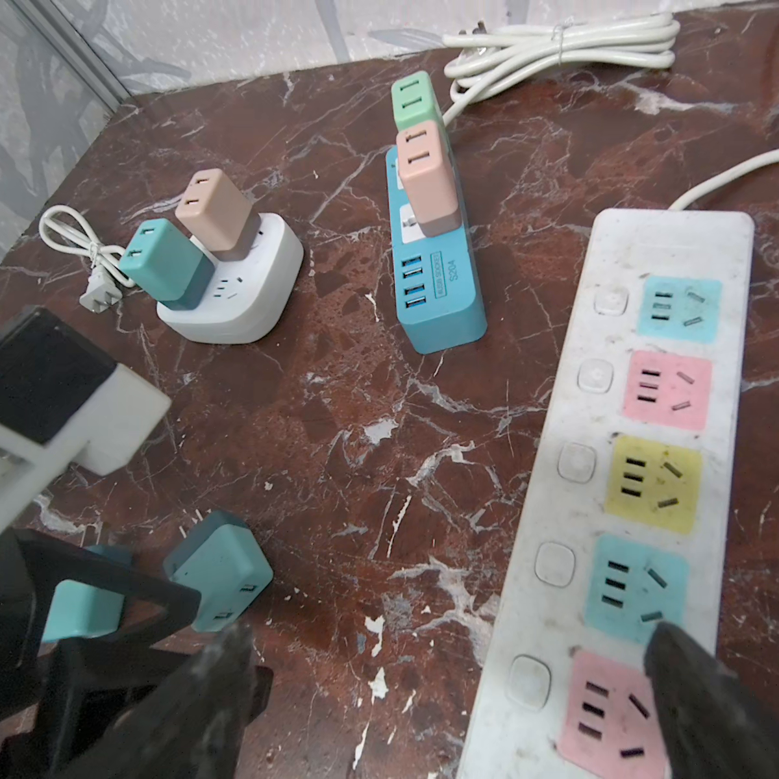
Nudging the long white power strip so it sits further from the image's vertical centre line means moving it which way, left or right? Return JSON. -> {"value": "right"}
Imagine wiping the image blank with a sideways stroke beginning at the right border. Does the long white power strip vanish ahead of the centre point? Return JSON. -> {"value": "yes"}
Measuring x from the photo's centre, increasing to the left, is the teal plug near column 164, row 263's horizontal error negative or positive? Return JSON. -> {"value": "positive"}
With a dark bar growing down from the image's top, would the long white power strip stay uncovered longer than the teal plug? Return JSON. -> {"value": "yes"}
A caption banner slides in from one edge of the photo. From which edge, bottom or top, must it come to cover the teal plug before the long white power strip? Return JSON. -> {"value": "top"}
